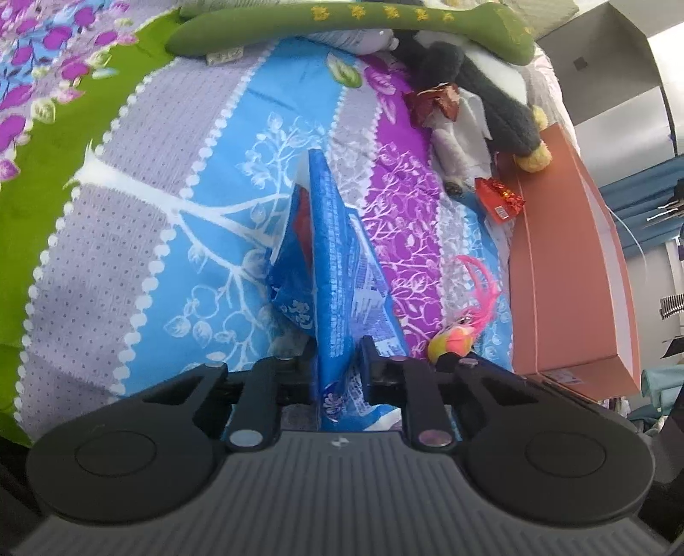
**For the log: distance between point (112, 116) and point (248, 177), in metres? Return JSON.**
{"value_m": 0.097}

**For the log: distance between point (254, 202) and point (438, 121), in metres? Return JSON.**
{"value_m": 0.236}

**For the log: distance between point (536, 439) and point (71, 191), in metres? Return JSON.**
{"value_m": 0.208}

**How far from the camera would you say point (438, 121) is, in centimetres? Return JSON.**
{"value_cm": 31.1}

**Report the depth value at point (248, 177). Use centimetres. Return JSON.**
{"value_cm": 18.5}

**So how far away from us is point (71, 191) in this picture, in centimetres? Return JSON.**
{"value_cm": 11.8}

